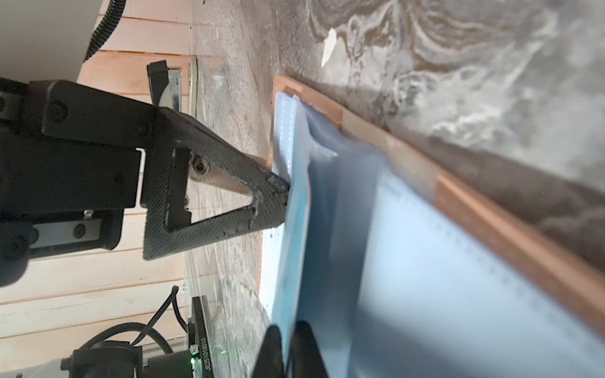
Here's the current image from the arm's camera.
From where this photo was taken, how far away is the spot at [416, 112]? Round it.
Roughly 8 cm from the viewpoint.
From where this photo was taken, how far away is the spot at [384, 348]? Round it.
Roughly 8 cm from the viewpoint.
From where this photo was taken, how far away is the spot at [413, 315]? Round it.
Roughly 7 cm from the viewpoint.
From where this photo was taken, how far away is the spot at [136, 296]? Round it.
Roughly 74 cm from the viewpoint.
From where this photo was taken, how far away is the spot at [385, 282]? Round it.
Roughly 8 cm from the viewpoint.
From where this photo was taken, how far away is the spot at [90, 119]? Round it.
Roughly 14 cm from the viewpoint.
